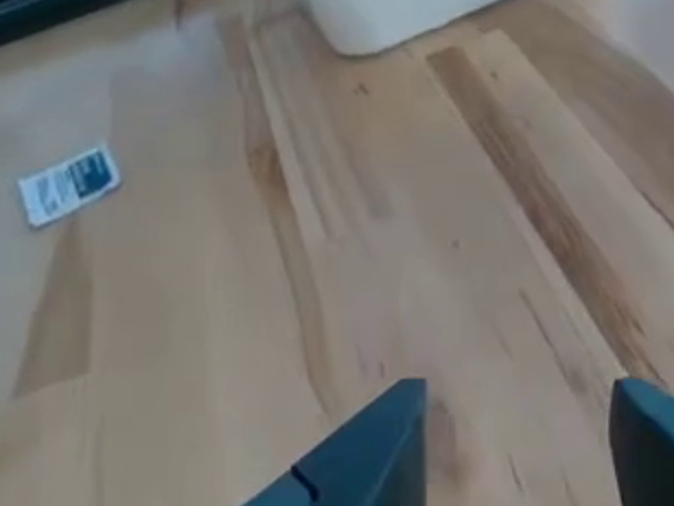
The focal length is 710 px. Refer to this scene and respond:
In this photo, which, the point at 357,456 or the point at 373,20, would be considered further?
the point at 373,20

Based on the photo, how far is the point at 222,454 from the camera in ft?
0.81

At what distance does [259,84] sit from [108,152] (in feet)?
0.29

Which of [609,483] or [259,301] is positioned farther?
[259,301]

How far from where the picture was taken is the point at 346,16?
0.39 meters

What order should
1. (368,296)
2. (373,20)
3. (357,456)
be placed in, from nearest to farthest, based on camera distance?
(357,456) < (368,296) < (373,20)

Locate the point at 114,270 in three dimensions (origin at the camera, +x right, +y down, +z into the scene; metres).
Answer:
(-0.096, 0.008, 0.338)

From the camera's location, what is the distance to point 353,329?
0.27 m

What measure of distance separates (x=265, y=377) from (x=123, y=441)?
0.179 ft

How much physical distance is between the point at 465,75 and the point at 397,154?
0.210ft

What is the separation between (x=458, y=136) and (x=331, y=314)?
4.29 inches

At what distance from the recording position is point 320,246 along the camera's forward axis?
0.999ft

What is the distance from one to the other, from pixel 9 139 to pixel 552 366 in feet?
1.19

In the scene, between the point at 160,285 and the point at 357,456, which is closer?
the point at 357,456

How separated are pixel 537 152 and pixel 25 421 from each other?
0.23m

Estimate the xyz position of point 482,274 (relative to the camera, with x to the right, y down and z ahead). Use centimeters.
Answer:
(5.5, 0.8, 26.4)

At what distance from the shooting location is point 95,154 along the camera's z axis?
415 mm

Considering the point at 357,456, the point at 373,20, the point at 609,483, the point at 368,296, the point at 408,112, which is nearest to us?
the point at 357,456

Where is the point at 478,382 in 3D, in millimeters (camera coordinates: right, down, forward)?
(47, 43, 233)

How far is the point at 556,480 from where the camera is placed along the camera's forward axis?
20.0 centimetres

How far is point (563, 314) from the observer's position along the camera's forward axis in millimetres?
239

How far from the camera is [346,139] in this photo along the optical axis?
13.89 inches

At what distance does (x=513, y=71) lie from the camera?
0.35m
